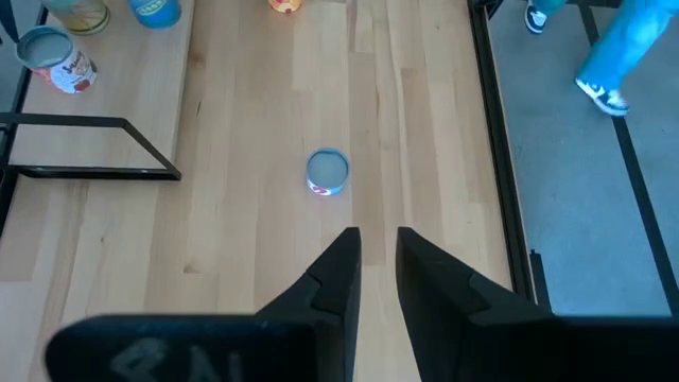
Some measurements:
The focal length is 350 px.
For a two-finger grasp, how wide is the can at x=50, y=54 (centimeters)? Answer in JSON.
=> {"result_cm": 5.9}
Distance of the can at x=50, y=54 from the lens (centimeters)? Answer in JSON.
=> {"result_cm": 43.1}
